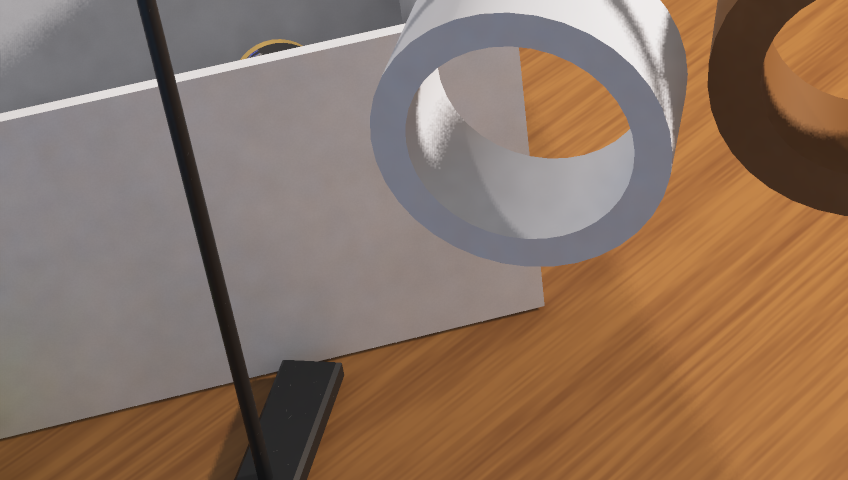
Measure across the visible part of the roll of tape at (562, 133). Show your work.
Real size ≈ 10.1 cm
Edge pixels: (370, 133), (678, 133)
Apparent size = 678 − 370 = 308 px
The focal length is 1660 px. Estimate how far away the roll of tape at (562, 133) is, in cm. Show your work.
Depth = focal length × real size ÷ apparent size = 1660 × 10.1 ÷ 308 = 54.4 cm
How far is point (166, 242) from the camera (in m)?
0.75
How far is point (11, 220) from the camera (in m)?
0.73
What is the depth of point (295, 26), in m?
1.04
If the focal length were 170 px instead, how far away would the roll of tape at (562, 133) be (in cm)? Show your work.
Depth = focal length × real size ÷ apparent size = 170 × 10.1 ÷ 308 = 5.6 cm
